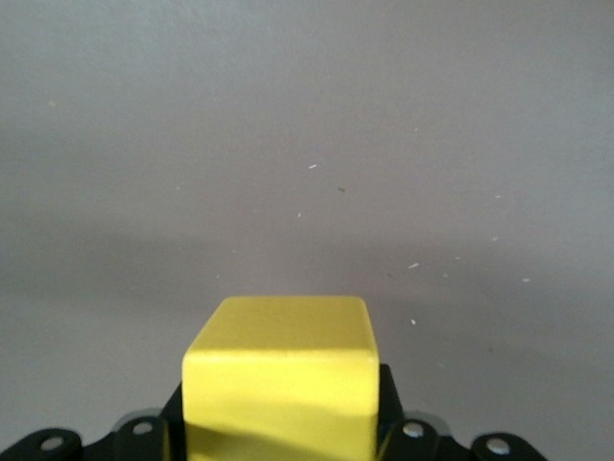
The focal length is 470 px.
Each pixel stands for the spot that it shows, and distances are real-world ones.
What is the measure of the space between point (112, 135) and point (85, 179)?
33mm

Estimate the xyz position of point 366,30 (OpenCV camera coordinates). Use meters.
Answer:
(0.035, -0.117, 0.266)

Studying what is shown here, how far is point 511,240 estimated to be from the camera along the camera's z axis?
0.287 meters

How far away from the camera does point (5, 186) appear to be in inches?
11.74

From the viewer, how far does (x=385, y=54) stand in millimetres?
268

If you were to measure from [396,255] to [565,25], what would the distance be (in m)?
0.167

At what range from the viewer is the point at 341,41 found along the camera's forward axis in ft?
0.880

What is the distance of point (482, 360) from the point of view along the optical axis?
304mm

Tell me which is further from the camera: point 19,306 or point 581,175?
point 19,306

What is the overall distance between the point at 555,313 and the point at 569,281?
0.075 ft

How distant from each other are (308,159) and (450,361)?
0.533 feet

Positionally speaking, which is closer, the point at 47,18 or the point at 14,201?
the point at 47,18

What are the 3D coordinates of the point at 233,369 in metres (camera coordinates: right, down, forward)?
(-0.020, 0.038, 0.129)

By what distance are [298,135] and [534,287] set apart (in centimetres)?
17.8

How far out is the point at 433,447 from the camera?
10.8 centimetres

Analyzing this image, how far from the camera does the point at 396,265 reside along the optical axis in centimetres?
29.4

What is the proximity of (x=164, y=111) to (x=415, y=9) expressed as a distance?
0.525 ft

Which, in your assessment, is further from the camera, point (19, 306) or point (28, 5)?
point (19, 306)

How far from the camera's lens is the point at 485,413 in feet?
1.023

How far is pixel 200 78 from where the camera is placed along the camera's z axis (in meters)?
0.278

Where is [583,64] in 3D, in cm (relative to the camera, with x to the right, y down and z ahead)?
(16.3, -9.8, 26.2)
